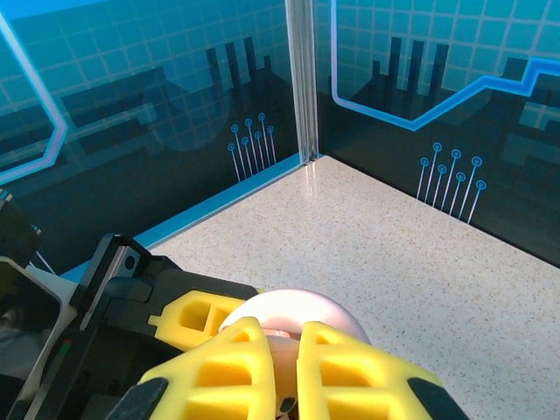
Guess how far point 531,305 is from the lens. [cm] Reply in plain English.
Point 531,305 sits 49.4 cm from the camera.
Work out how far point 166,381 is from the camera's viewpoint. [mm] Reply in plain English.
The depth of point 166,381 is 62 mm.
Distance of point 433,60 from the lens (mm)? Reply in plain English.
Point 433,60 lies at roughly 556 mm from the camera.
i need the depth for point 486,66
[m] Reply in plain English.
From the lens, point 486,66 is about 0.497 m away.
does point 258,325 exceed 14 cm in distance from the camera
No
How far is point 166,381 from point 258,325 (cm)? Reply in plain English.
Between point 166,381 and point 258,325, the distance is 2.9 cm.
